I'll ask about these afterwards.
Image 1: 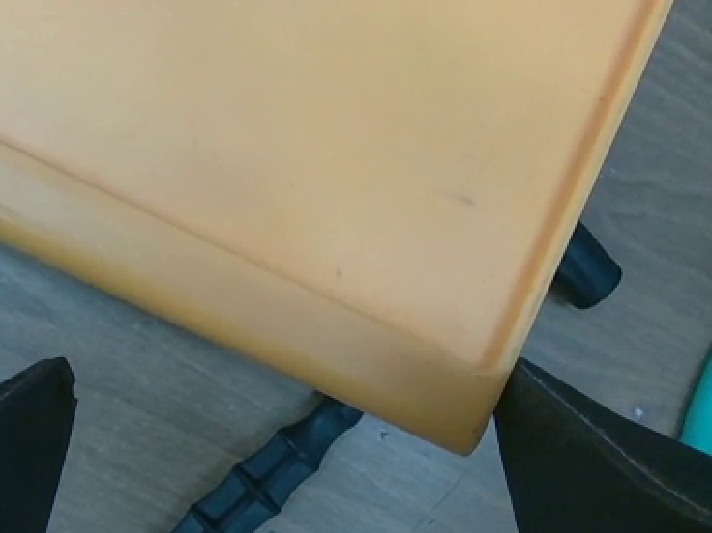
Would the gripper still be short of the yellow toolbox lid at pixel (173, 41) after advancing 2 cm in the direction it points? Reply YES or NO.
YES

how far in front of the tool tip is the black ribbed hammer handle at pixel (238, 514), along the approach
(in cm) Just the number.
2.6

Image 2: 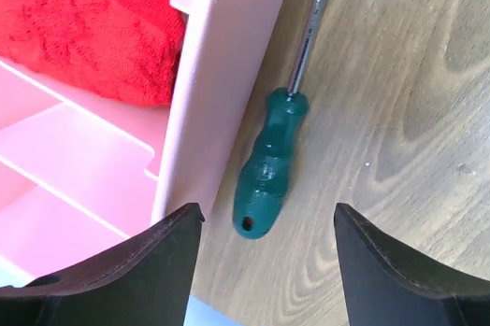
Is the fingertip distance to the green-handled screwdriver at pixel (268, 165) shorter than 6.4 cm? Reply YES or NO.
YES

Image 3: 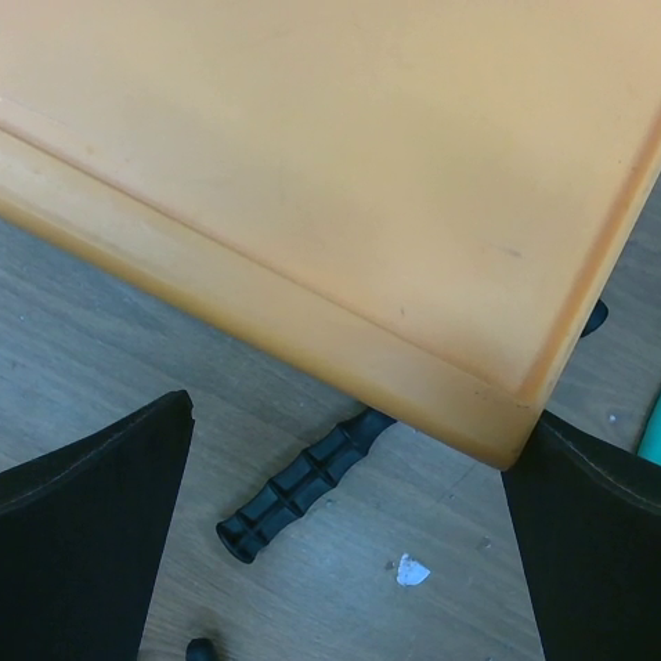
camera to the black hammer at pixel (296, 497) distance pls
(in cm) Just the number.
24.5

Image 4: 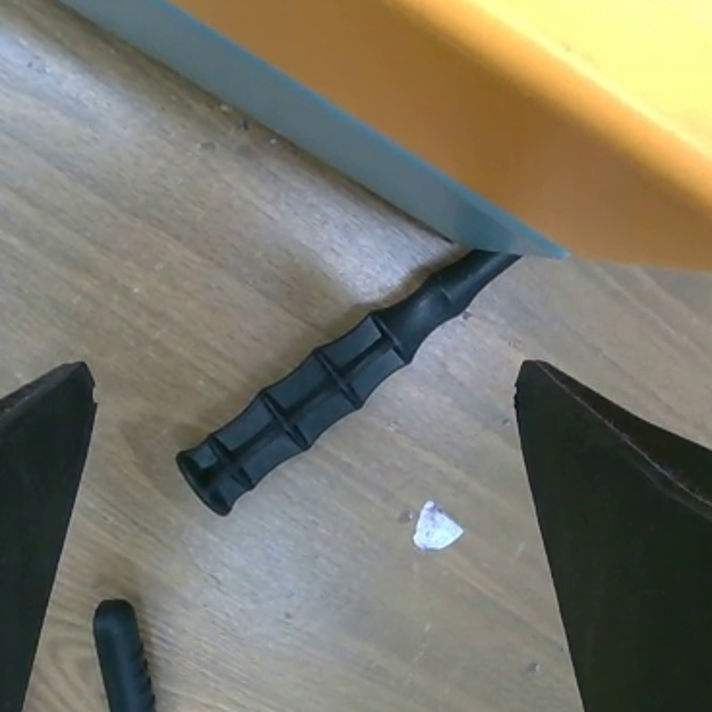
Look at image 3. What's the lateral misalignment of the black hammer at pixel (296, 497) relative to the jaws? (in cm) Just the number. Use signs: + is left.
2.3

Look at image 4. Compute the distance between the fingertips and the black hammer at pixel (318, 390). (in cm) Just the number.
7.9

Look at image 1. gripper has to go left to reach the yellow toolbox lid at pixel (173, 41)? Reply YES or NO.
YES

